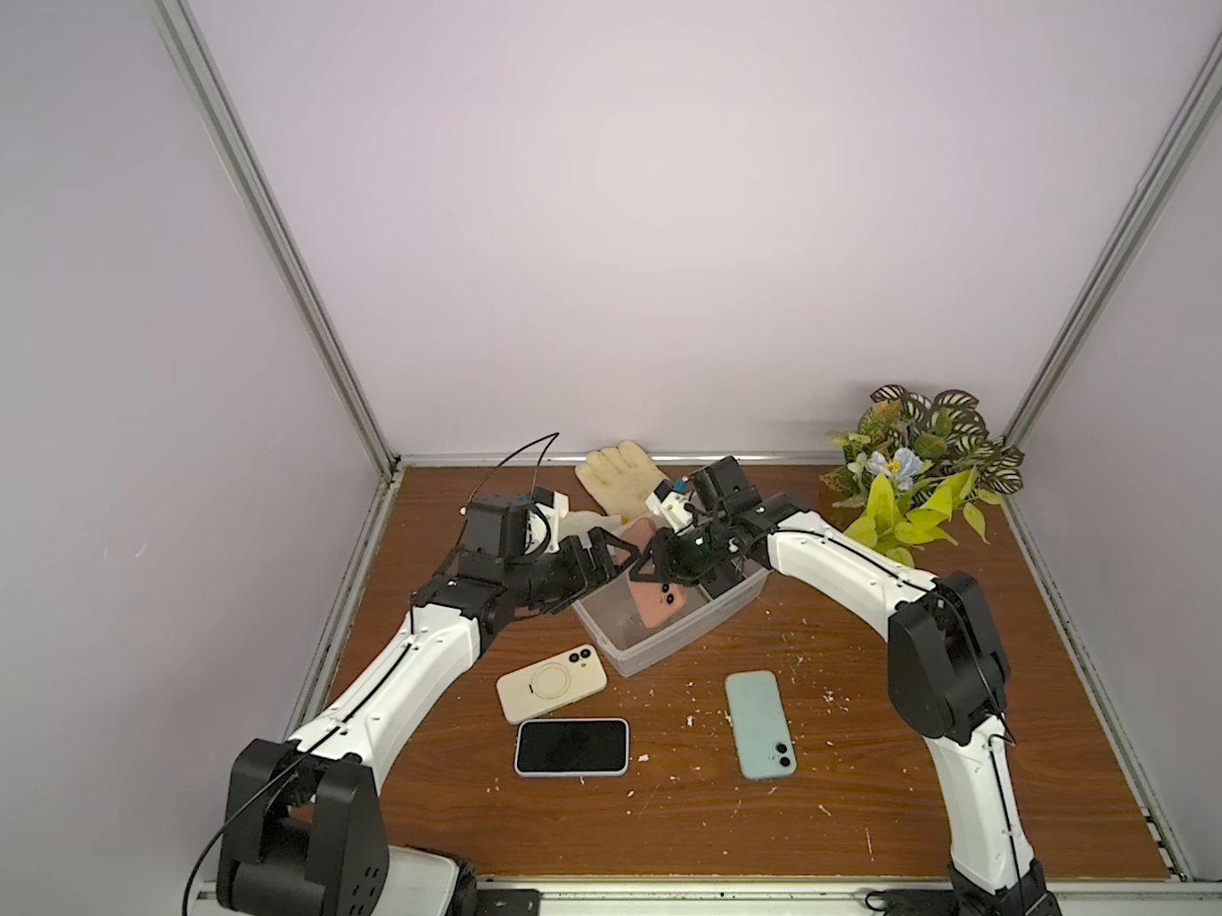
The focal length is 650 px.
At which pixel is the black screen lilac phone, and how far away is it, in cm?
(545, 748), 89.1 cm
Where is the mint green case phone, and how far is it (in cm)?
(762, 723), 90.4 cm
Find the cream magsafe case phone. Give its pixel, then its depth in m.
(537, 691), 0.932 m
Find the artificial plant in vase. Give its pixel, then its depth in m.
(914, 468), 0.843 m
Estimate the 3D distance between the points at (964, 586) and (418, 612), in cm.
49.2
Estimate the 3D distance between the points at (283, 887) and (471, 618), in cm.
23.7
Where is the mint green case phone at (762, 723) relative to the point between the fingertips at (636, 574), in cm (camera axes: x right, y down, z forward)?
17.6, 20.7, -2.2
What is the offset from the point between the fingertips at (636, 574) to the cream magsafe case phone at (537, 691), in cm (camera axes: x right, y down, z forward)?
-14.3, 16.9, 0.6
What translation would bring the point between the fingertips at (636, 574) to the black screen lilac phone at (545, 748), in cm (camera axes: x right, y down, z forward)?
-12.4, 23.8, -3.4
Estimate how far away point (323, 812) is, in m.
0.420
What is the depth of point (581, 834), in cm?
82.3
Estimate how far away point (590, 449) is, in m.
1.233
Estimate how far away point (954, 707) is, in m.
0.560
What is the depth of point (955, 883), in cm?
68.0
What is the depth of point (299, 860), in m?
0.440
